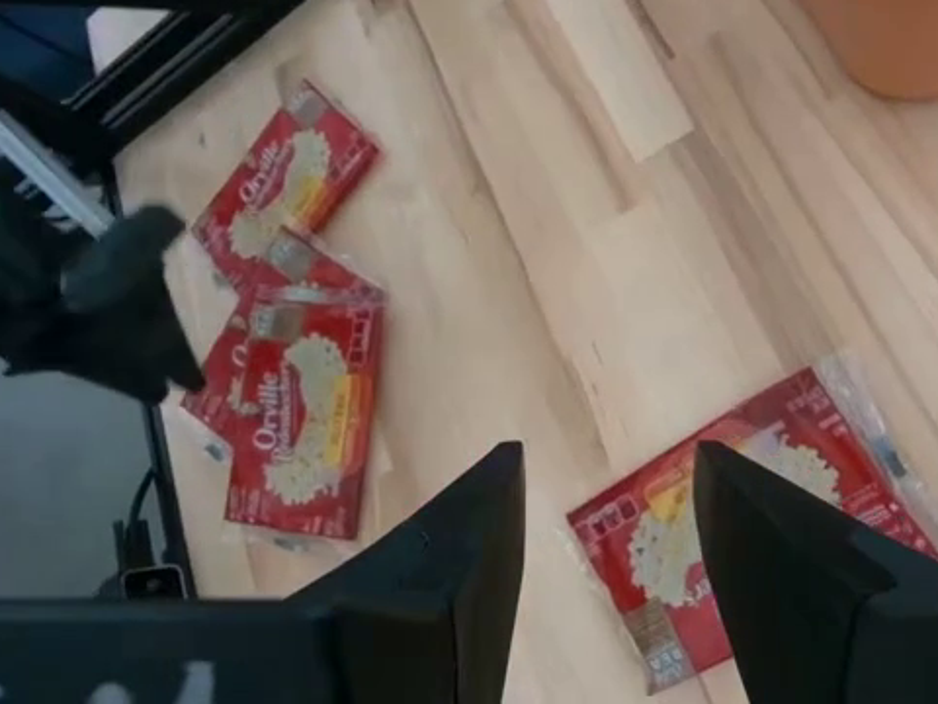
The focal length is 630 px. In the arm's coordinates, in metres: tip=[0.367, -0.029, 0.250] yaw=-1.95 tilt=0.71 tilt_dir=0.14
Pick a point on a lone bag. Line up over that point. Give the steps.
Lone bag: pixel (665, 558)
Where the gripper would land: (766, 498)
Offset right in the image ≈ -0.056 m
Offset up in the image ≈ -0.032 m
Image right, in the arm's axes = (cos(yaw), sin(yaw)) = (cos(-1.95), sin(-1.95)) = (-0.370, -0.929)
Image up, in the arm's axes = (-sin(yaw), cos(yaw)) = (0.929, -0.370)
Move = offset right × image right + offset up × image up = -0.056 × (-0.370, -0.929) + (-0.032) × (0.929, -0.370) = (-0.009, 0.064) m
Target = tip + move = (0.367, -0.029) + (-0.009, 0.064) = (0.358, 0.035) m
Distance to move = √((-0.009)² + 0.064²) = 0.065 m
Lined up before moving (within 0.02 m)? 0.065 ≥ 0.02, so no
